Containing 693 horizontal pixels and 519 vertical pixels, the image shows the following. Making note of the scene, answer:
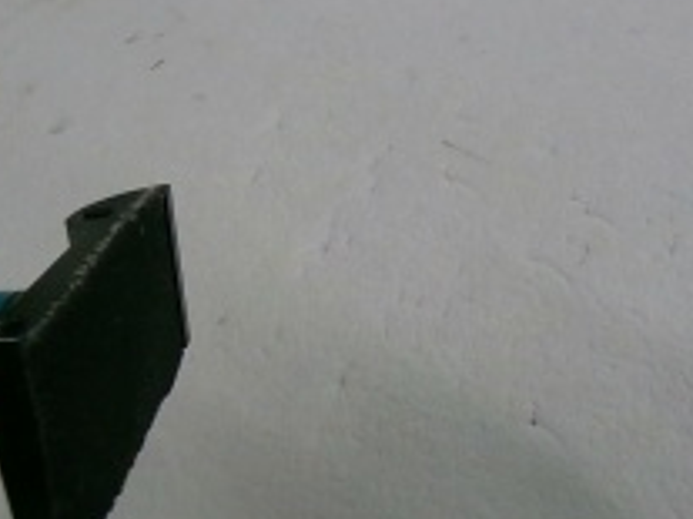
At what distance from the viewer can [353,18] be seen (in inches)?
8.30

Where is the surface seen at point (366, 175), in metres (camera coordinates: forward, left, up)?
(0.173, -0.005, 0.020)

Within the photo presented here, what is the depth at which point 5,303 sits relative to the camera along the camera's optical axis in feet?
0.26

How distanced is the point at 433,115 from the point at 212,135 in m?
0.06

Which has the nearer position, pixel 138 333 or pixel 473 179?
pixel 138 333

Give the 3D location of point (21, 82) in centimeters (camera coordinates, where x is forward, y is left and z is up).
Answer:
(20.0, 8.7, 4.7)

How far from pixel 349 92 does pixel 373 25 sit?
0.03m

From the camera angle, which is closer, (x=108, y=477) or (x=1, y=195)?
(x=108, y=477)

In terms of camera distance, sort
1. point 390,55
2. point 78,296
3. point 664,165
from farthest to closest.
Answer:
point 390,55
point 664,165
point 78,296

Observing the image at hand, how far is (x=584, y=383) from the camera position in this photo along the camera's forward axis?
13.8 cm

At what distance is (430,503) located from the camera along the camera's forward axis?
4.95 inches

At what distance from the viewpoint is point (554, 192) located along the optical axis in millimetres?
167

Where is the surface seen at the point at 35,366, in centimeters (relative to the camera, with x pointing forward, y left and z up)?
(7.1, 2.9, -1.0)

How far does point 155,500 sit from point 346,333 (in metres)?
0.05

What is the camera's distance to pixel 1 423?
0.235 feet

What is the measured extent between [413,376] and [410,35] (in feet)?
0.35

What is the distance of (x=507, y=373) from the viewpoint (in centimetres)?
14.0

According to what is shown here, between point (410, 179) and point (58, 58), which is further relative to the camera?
point (58, 58)

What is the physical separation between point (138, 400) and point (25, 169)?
0.11m

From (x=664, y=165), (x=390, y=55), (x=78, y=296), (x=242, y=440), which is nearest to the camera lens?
(x=78, y=296)

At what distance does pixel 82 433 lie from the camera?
0.08 meters

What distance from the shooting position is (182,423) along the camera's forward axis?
5.43 inches
